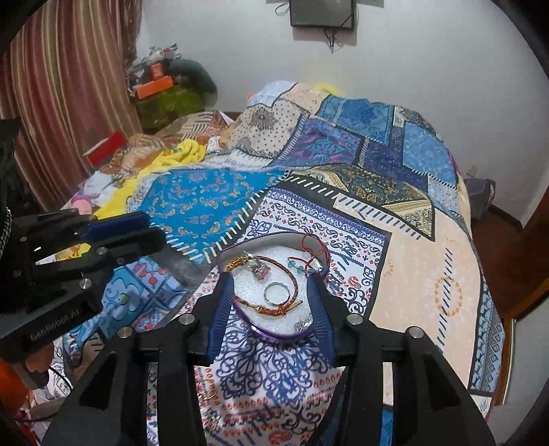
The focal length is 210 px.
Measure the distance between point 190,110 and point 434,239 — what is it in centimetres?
178.3

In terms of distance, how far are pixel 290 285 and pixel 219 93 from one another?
1.819 metres

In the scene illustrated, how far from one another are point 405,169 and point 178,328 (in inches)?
24.29

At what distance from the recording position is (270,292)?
0.172 metres

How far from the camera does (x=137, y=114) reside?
139.2cm

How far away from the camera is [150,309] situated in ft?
0.605

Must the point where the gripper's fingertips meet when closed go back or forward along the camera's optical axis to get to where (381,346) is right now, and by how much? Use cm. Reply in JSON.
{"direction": "back", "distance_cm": 7.0}

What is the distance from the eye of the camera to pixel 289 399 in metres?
0.120

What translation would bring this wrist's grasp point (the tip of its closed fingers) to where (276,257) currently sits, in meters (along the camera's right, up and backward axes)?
(0.007, 0.008, -0.069)

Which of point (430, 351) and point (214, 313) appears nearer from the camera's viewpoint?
point (430, 351)

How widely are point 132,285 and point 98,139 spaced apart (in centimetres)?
182.6

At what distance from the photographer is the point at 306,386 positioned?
128 millimetres

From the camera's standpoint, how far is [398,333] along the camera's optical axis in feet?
0.222

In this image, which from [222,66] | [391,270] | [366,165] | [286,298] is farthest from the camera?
[222,66]

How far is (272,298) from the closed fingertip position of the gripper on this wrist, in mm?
45

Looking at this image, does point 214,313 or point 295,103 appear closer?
point 214,313

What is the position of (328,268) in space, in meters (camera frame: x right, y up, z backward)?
(0.054, -0.036, -0.180)

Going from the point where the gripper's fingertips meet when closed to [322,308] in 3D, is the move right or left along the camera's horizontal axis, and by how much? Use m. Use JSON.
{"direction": "right", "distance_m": 0.024}

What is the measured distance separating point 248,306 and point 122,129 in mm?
1957

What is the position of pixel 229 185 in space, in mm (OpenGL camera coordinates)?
(-58, 63, -316)

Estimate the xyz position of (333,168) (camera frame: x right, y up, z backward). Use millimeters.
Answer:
(107, 95, -322)

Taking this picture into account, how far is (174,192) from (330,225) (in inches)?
9.21

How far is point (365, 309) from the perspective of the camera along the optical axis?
0.178 m

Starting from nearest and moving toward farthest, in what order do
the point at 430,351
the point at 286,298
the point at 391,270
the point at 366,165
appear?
1. the point at 430,351
2. the point at 286,298
3. the point at 391,270
4. the point at 366,165

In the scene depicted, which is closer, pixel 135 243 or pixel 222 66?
pixel 135 243

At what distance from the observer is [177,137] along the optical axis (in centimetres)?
95.9

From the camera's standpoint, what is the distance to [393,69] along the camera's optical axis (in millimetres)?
851
